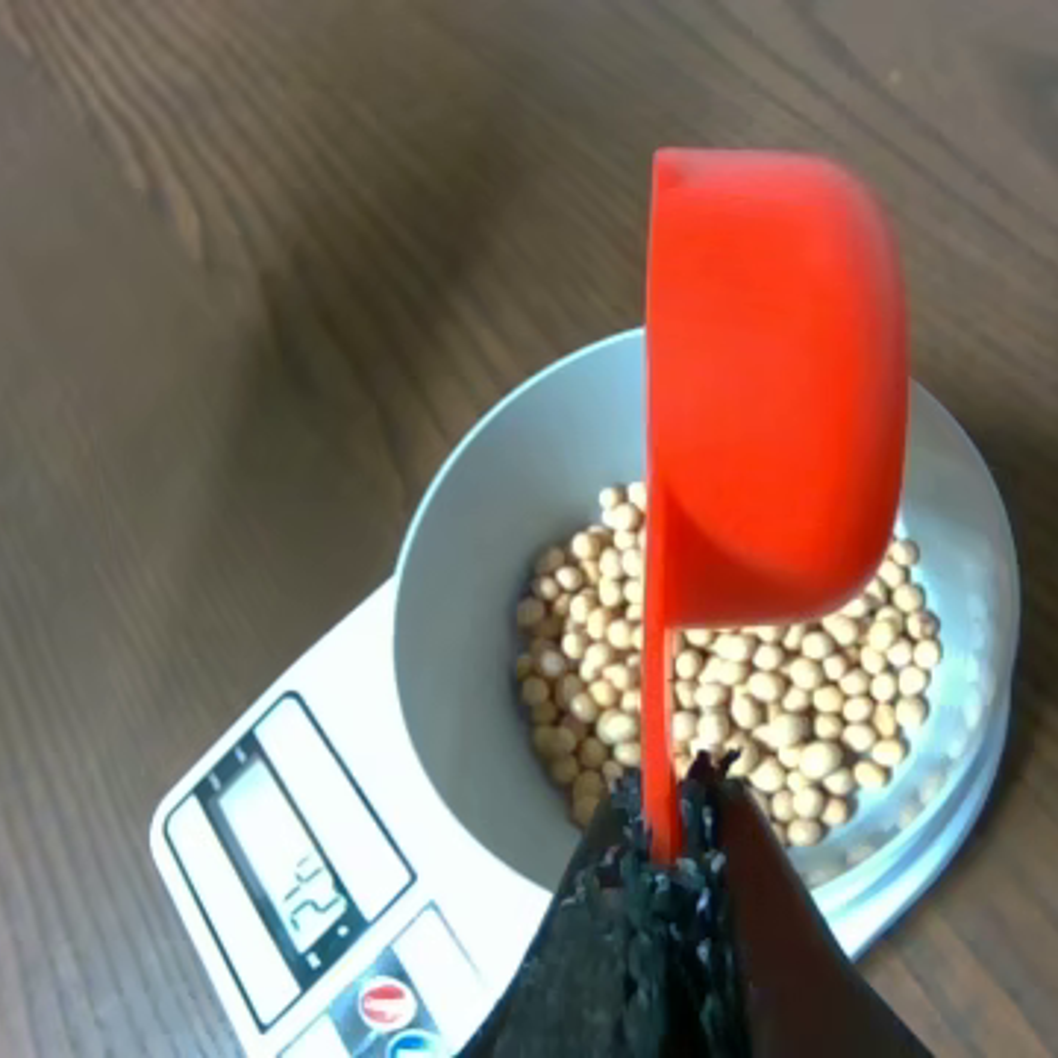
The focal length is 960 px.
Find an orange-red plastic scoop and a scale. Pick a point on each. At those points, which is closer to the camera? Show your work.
Orange-red plastic scoop: pixel (771, 265), depth ~ 9.8 cm
Scale: pixel (360, 921), depth ~ 23.4 cm
Comparison: 9.8 < 23.4
Answer: orange-red plastic scoop
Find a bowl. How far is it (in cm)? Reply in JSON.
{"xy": [556, 445], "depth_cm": 21.7}
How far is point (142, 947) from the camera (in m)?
0.267
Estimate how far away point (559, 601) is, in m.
0.222
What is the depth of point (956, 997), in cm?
21.2
